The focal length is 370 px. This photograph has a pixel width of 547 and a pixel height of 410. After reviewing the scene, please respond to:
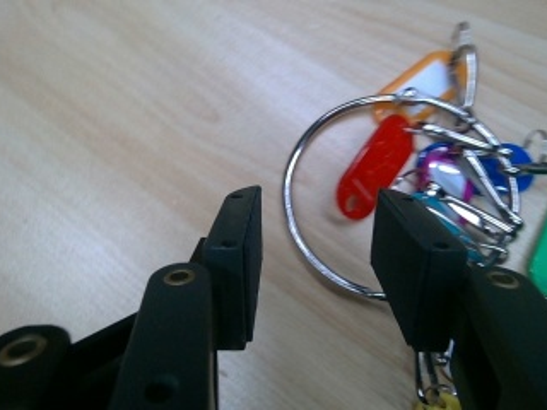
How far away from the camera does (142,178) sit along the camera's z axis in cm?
16.2

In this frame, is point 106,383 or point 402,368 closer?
point 106,383

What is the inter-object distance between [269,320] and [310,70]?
4.34 inches

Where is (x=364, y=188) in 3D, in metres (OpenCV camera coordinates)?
(0.036, -0.006, 0.144)

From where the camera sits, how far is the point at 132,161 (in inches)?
6.46

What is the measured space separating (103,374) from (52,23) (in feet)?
0.609

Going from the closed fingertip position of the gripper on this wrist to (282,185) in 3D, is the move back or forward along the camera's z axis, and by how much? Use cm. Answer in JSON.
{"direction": "forward", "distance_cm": 4.5}

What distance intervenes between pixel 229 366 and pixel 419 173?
10.6 centimetres

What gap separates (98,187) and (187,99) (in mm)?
54

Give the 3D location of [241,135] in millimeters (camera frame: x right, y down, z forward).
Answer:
(-14, -30, 163)

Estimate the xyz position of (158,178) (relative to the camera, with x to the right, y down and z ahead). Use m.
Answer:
(-0.049, -0.011, 0.162)

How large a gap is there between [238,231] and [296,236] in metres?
0.070

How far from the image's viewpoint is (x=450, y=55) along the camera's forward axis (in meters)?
0.160

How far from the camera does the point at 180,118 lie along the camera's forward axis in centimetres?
16.7

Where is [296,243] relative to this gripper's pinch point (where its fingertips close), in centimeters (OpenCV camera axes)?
(-0.4, 0.9, 3.6)

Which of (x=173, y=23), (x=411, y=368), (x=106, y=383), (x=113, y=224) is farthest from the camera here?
(x=173, y=23)

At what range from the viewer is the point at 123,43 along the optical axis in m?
0.178

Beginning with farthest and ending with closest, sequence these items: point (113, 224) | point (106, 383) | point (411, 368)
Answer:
1. point (113, 224)
2. point (411, 368)
3. point (106, 383)

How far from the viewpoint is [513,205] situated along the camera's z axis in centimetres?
13.8

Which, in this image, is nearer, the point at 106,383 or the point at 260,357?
the point at 106,383

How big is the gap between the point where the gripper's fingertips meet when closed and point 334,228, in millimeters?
41

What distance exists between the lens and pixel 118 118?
0.555 ft

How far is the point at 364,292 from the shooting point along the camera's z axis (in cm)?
14.1

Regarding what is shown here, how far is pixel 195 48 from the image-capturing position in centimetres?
17.5

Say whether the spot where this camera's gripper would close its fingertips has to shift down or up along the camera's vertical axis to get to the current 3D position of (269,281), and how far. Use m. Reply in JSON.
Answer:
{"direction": "down", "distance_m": 0.024}
